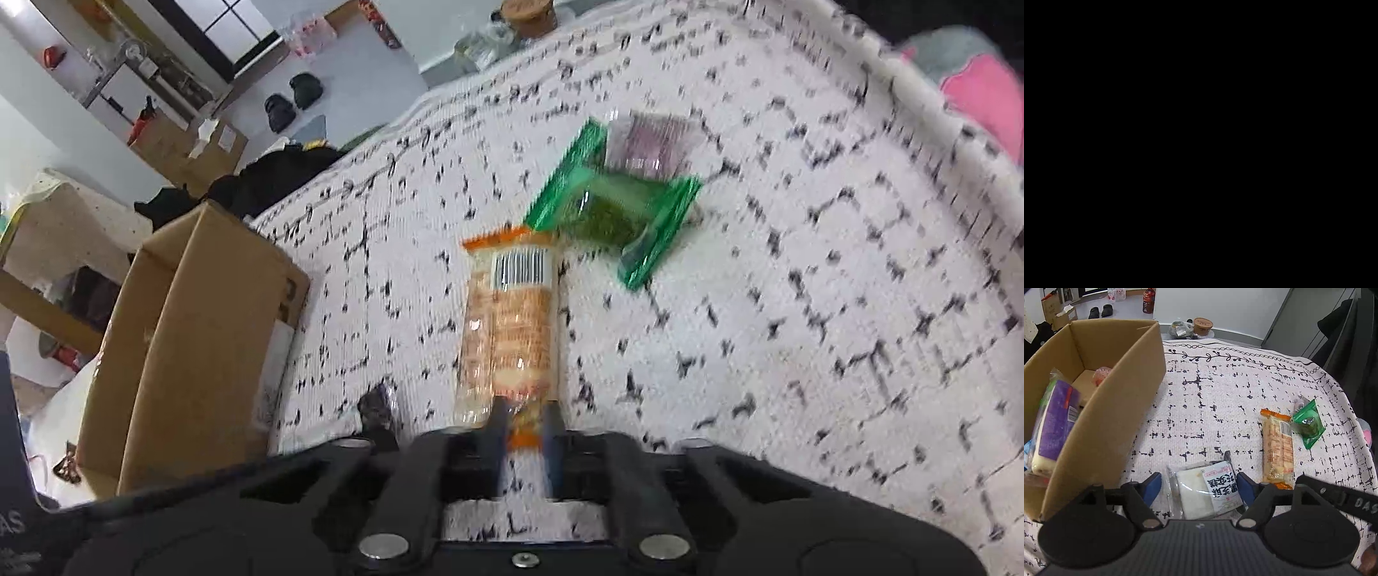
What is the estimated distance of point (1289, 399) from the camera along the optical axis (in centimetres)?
25.0

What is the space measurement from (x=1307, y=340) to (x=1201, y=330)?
0.705 meters

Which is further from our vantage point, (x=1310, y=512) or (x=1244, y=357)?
(x=1244, y=357)

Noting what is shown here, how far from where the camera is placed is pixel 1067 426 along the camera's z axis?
4.94 inches

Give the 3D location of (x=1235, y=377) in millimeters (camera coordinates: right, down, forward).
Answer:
(59, -94, 251)

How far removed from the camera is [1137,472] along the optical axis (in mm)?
167

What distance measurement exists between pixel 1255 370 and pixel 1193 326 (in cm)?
95.8

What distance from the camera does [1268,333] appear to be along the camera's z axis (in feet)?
3.629

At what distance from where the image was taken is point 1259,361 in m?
0.282

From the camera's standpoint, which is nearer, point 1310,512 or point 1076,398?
point 1310,512

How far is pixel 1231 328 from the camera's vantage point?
109.8cm

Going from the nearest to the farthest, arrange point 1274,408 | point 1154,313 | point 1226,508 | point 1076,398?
point 1226,508 < point 1076,398 < point 1274,408 < point 1154,313

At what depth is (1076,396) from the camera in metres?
0.155

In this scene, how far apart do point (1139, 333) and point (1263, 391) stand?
0.197 m

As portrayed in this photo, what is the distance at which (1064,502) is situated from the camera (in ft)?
0.224

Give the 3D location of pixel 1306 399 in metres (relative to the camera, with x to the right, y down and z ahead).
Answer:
(0.182, -0.062, 0.232)

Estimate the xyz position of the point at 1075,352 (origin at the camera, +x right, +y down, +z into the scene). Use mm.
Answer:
(-193, -130, 178)

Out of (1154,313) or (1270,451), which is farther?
(1154,313)

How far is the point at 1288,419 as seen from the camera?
0.653ft

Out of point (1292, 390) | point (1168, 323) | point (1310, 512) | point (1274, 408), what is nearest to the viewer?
point (1310, 512)

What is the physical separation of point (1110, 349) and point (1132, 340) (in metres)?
0.044

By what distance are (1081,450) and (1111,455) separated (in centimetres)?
3.7

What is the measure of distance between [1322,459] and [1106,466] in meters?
0.285
